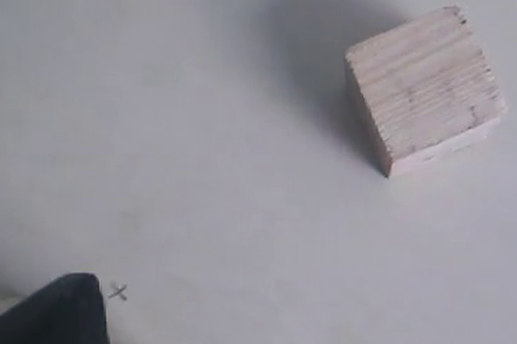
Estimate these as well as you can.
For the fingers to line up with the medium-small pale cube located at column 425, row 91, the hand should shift 2.5 centimeters right.
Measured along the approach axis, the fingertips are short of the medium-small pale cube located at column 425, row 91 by 15.3 centimeters.
